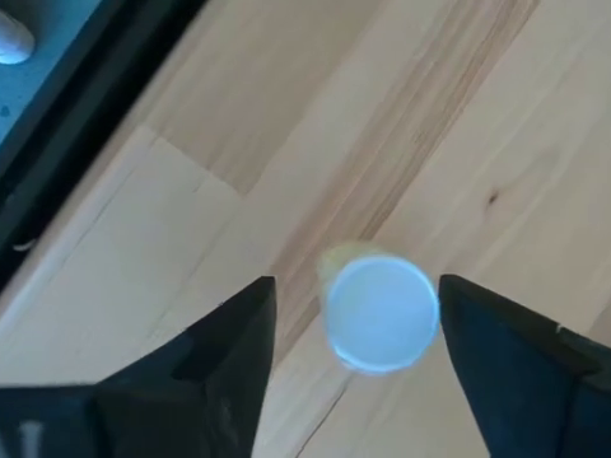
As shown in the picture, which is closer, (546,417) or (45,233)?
(546,417)

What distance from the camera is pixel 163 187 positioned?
150mm

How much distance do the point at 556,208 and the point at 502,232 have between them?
0.92 inches

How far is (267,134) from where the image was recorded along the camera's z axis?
14.9cm

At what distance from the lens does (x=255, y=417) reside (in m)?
0.085

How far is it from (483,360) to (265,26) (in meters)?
0.128

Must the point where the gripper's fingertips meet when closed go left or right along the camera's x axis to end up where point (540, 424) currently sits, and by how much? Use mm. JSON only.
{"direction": "right", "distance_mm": 24}

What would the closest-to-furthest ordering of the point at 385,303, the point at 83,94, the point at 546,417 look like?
the point at 546,417 → the point at 385,303 → the point at 83,94

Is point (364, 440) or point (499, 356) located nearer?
point (499, 356)

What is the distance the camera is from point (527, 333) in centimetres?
7.1

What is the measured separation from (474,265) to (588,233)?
47 millimetres

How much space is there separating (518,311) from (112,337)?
136mm

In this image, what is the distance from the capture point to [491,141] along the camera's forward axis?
5.91 inches

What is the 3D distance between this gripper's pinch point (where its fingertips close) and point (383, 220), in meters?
0.049

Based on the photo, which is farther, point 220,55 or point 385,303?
point 220,55

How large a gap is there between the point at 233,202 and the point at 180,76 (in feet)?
0.158

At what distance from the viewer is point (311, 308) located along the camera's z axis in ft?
0.503

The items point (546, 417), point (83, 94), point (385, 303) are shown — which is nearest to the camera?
point (546, 417)

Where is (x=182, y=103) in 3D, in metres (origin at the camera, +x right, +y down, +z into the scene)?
(-0.043, -0.045, 0.148)

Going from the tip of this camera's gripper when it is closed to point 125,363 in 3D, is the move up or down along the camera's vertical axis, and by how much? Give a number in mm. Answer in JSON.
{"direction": "down", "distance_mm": 31}

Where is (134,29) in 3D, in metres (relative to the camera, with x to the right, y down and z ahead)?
(-0.059, -0.068, 0.143)

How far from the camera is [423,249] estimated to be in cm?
15.2

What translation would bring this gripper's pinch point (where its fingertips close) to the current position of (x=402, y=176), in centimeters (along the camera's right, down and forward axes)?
(2.1, -3.7, 4.2)

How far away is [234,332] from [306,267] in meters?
0.079

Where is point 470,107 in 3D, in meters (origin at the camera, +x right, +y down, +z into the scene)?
(0.061, -0.045, 0.149)

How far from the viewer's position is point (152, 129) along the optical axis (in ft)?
0.487

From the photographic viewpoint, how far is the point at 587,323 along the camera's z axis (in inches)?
6.13
